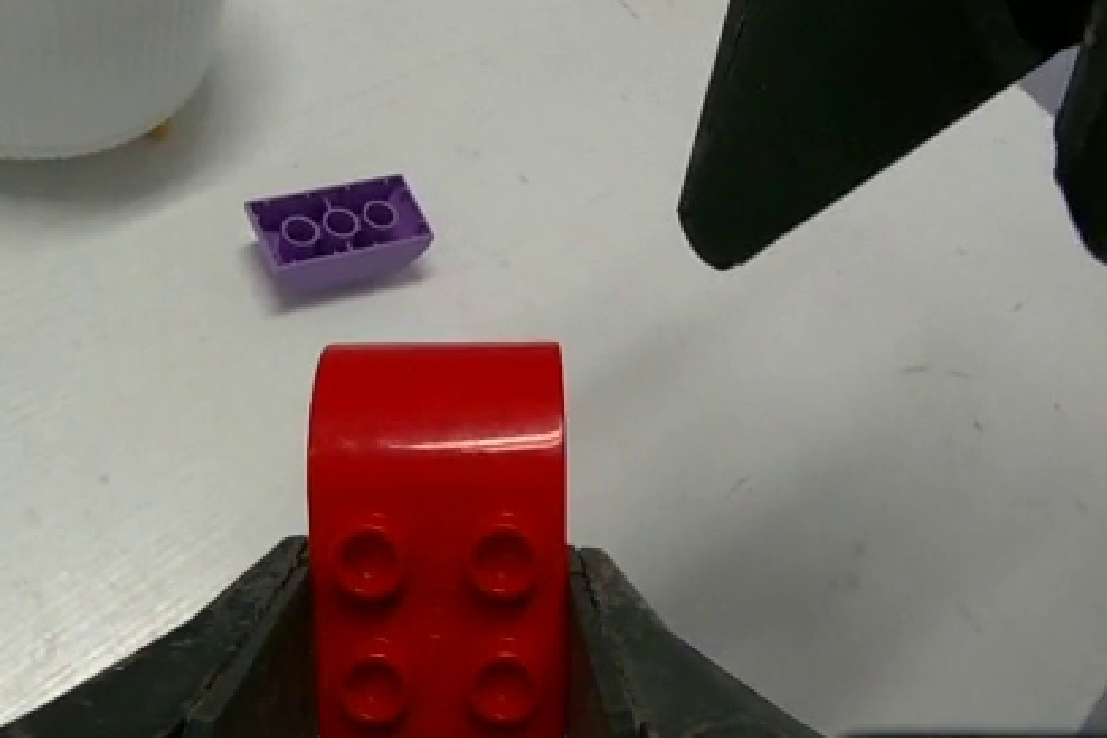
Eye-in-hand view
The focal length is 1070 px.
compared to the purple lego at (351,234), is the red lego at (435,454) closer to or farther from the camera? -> closer
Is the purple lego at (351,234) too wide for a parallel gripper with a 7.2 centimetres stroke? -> nope
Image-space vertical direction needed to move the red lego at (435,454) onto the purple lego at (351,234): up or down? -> up
